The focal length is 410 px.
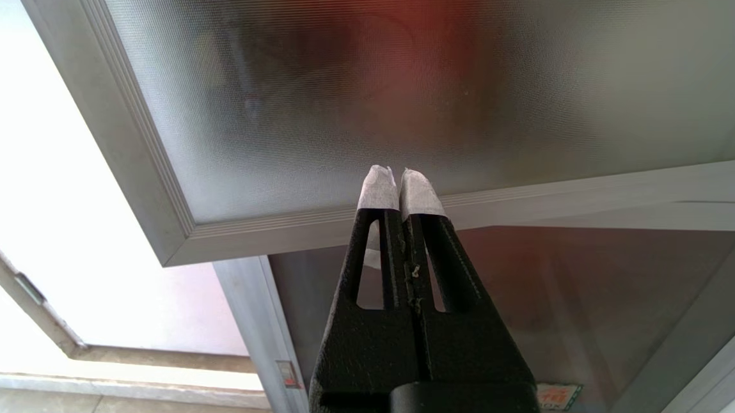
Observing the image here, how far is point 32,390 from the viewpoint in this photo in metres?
1.217

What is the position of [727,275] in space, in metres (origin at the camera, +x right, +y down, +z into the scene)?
(0.374, 0.071, 0.434)

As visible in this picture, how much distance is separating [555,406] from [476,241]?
39.6cm

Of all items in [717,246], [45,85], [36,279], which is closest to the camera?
[717,246]

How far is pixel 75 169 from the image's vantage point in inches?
27.66

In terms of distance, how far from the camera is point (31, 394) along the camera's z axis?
1.211m

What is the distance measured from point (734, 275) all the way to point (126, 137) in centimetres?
56.6

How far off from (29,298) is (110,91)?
1.058 m

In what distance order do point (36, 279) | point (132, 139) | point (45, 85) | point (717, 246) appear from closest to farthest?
point (132, 139), point (717, 246), point (45, 85), point (36, 279)

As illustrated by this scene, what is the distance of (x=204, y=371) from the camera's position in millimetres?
1077

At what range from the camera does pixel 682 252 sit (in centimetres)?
41.9

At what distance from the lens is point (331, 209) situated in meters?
0.267

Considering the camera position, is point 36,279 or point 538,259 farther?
point 36,279

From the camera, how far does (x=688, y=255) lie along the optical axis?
0.421m

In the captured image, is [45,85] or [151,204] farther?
[45,85]

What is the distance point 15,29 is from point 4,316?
0.782m

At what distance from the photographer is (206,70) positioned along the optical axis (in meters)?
0.206

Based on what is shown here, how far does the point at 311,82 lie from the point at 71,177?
2.282 ft

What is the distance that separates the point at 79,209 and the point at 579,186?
32.99 inches

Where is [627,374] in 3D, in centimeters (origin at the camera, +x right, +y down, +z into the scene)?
(35.6, 23.1, 57.5)

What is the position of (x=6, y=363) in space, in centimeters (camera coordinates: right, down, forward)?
(-101.4, 44.0, 114.8)

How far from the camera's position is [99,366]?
3.675ft

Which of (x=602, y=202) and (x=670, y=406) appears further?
(x=670, y=406)
